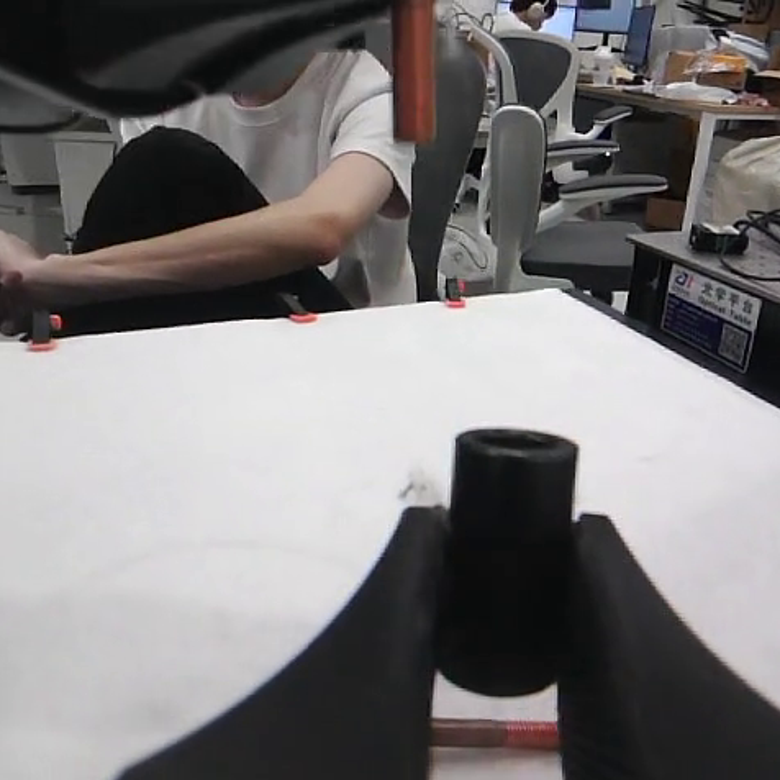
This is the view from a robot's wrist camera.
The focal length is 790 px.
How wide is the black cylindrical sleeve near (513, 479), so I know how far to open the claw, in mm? 16 millimeters
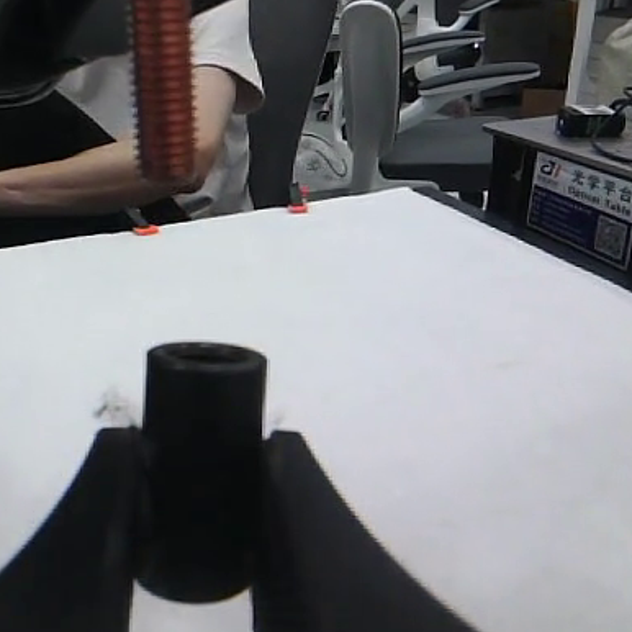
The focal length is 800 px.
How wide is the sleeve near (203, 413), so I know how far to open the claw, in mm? 15 millimeters
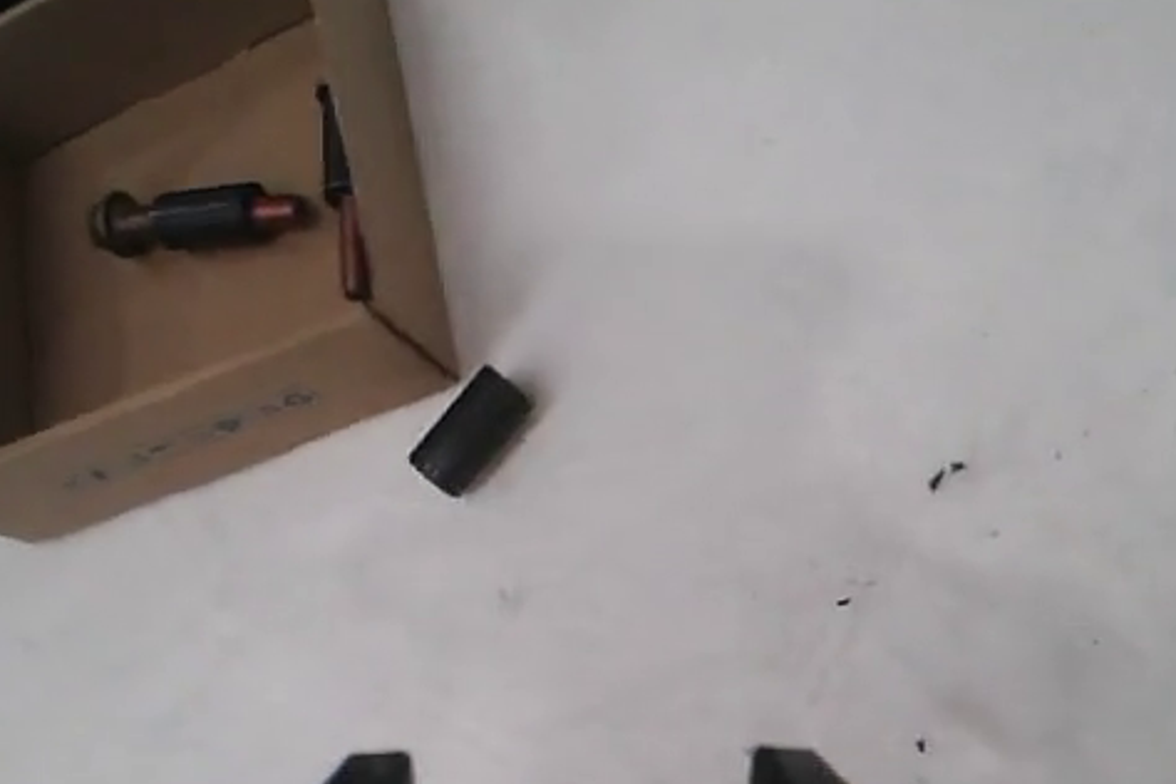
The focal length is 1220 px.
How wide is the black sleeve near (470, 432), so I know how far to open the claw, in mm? 18 millimeters
